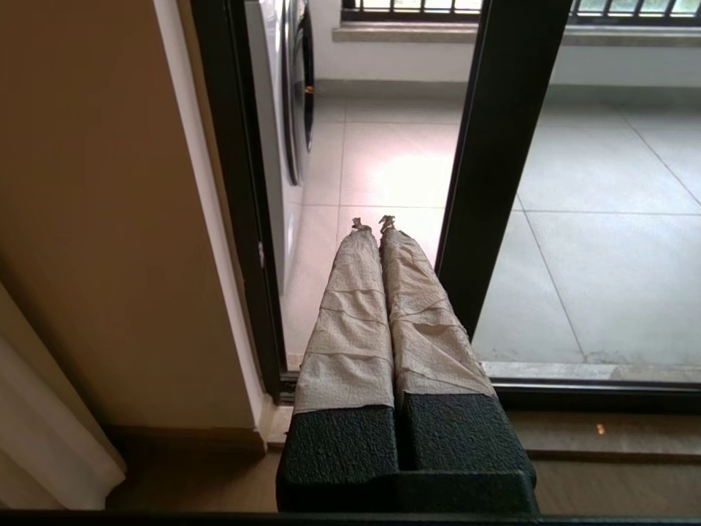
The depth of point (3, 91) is 57 centimetres.
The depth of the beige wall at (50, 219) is 72 centimetres.
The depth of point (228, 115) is 66 centimetres.
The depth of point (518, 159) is 65 centimetres.
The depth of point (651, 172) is 191 centimetres.
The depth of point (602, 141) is 201 centimetres.
